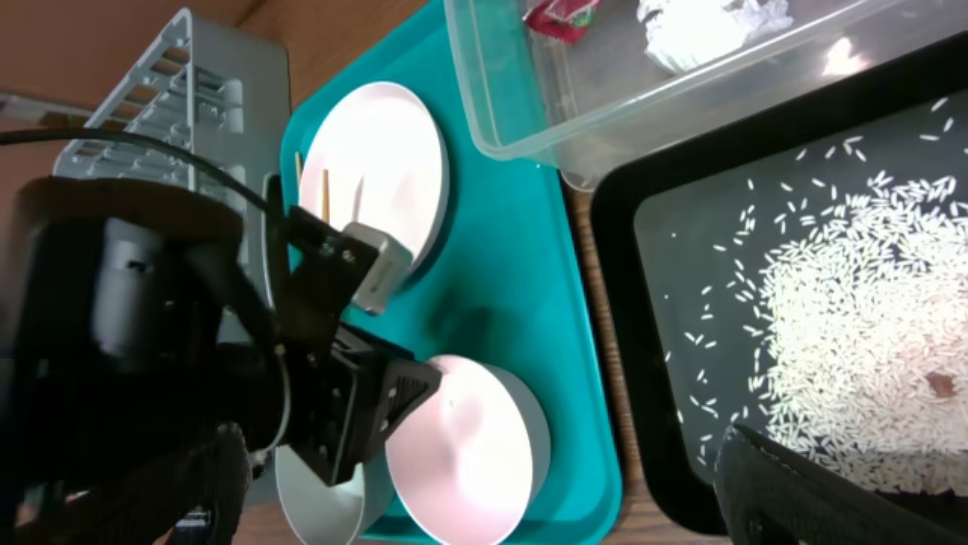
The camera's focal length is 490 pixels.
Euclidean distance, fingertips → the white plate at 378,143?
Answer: Roughly 38.1 cm.
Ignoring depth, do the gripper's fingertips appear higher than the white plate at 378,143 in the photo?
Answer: No.
